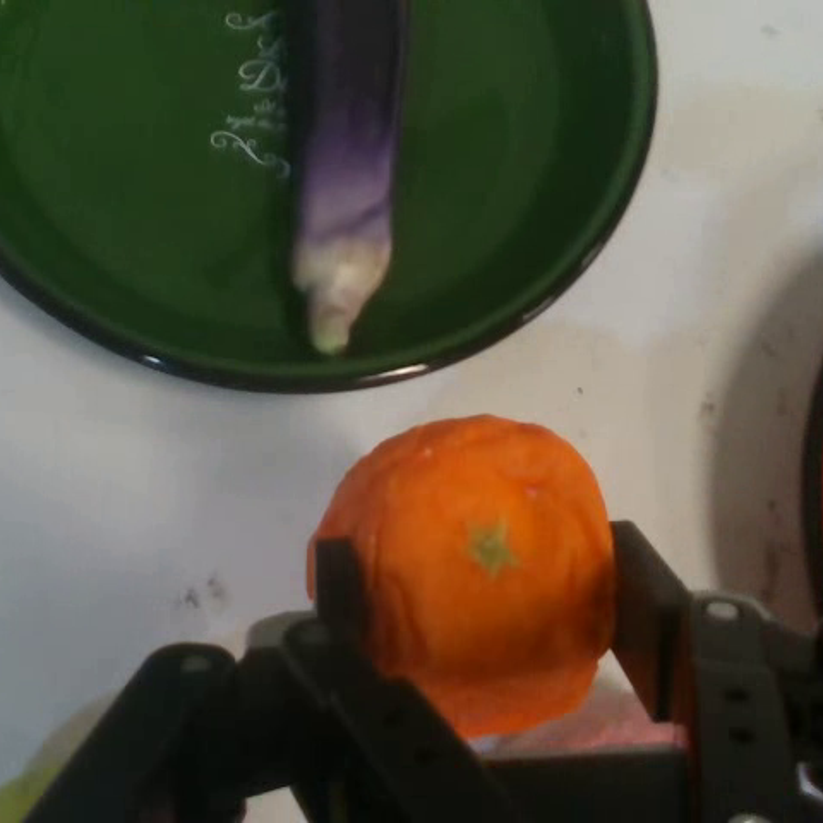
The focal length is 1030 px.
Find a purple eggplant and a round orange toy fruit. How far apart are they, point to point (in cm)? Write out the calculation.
Purple eggplant: pixel (345, 155), depth ≈ 30.0 cm
Round orange toy fruit: pixel (482, 568), depth ≈ 16.5 cm
Offset across the image ≈ 10.0 cm
Depth offset = 30.0 - 16.5 = 13.5 cm
Straight-line distance = sqrt(offset across the image^2 + depth offset^2) = sqrt(10.0^2 + 13.5^2) = 16.8 cm
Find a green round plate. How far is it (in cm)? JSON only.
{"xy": [69, 172], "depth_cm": 31.9}
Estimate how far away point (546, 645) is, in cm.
16.5
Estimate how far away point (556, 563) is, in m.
0.17
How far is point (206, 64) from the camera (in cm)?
33.4
